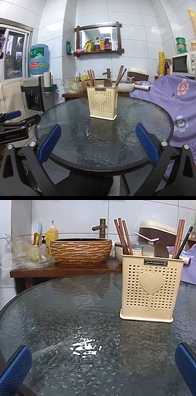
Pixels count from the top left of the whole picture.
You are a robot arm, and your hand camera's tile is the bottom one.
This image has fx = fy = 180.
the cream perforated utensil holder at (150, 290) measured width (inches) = 5.1
